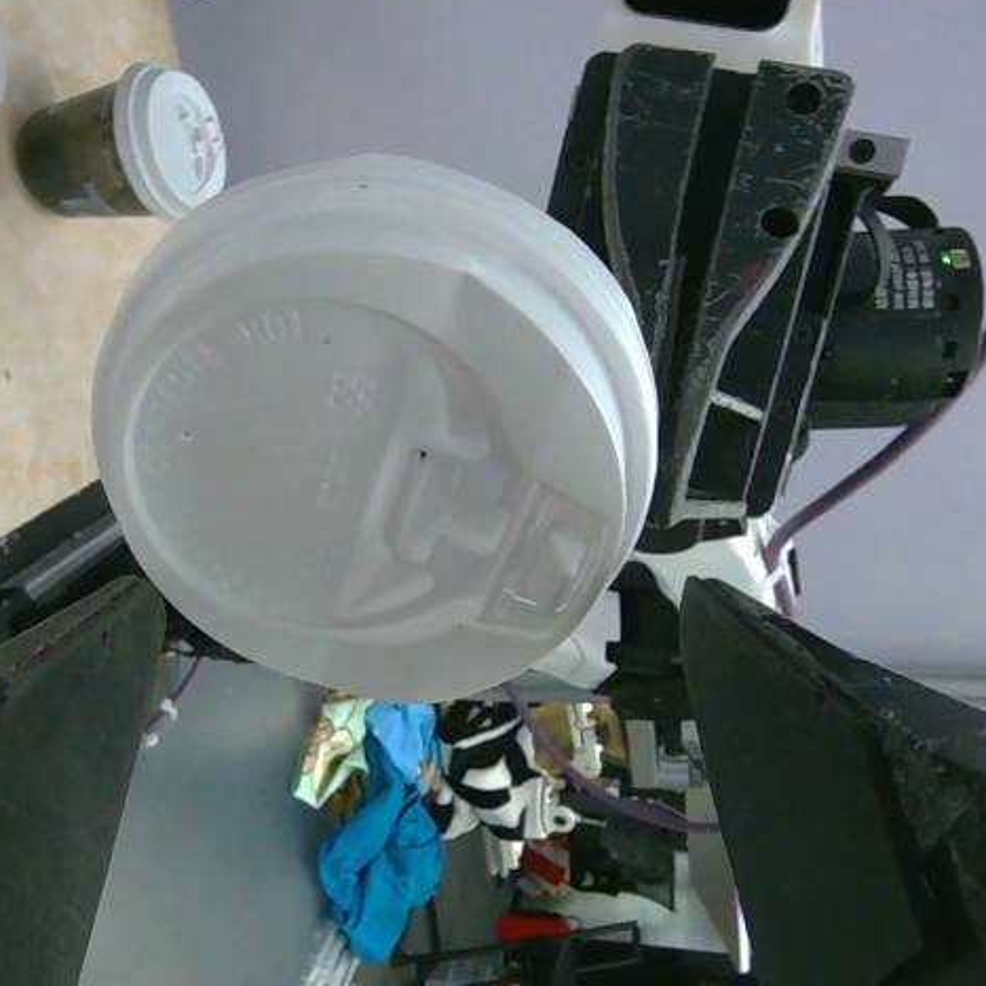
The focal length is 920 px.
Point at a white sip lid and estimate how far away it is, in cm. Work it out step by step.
Position in the image: (372, 410)
Opposite edges: (109, 330), (643, 519)
Apparent span = √((643 − 109)² + (519 − 330)²) = 566 px
Actual span ≈ 8.0 cm
Distance from the camera = focal length × actual span ÷ apparent span = 920 × 8.0 ÷ 566 = 13.0 cm
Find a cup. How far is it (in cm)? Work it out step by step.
Position in the image: (119, 150)
Opposite edges: (17, 143), (222, 143)
Apparent span = 222 − 17 = 205 px
Actual span ≈ 12.0 cm
Distance from the camera = focal length × actual span ÷ apparent span = 920 × 12.0 ÷ 205 = 53.9 cm
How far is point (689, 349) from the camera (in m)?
0.16
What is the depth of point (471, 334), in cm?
12.1
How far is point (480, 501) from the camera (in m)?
0.14
